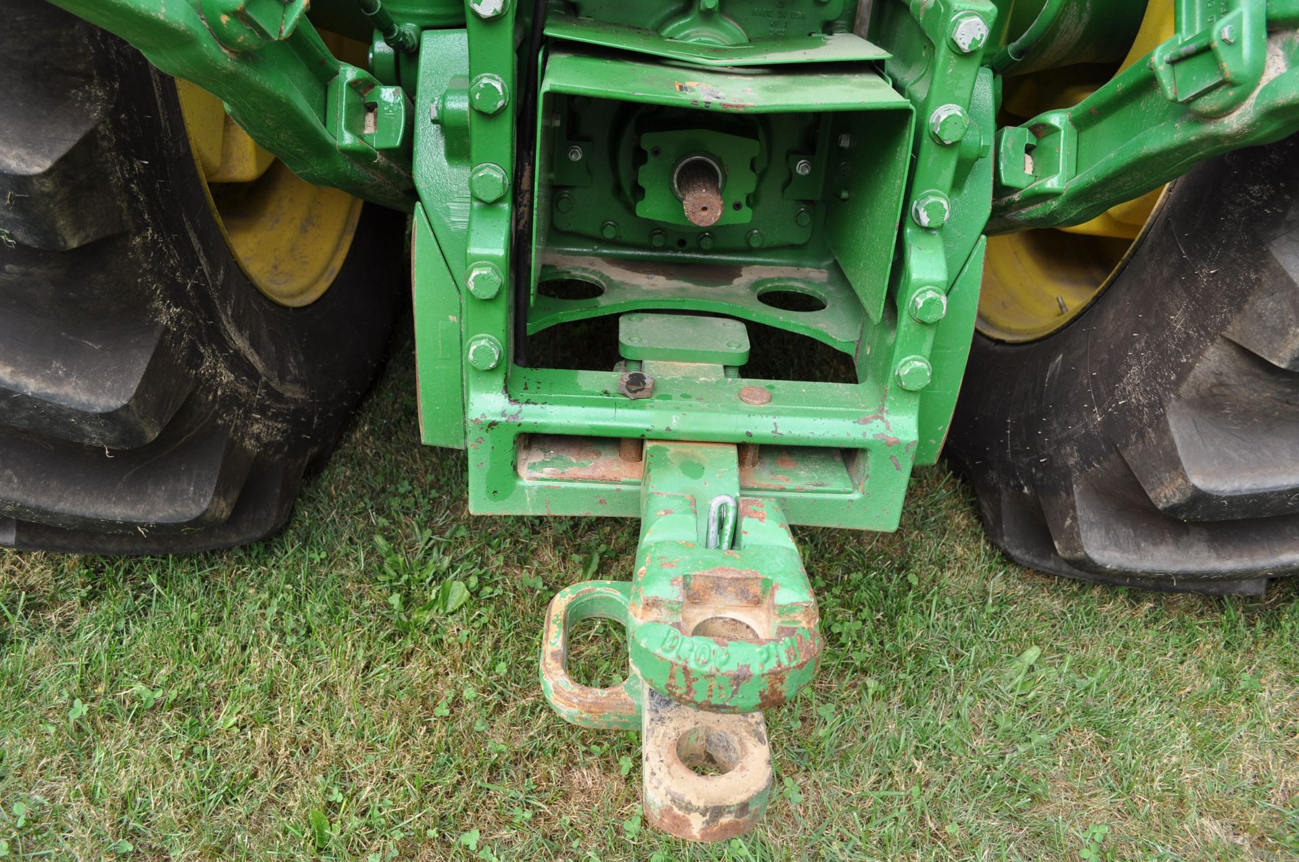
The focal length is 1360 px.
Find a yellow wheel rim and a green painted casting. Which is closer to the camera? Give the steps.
Yellow wheel rim: at (268, 207), depth ≈ 164.6 cm
Green painted casting: at (682, 339), depth ≈ 146.3 cm
Compare the depths: 146.3 < 164.6
Answer: green painted casting
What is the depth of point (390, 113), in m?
1.375
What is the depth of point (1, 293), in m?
1.240
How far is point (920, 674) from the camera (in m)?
1.587
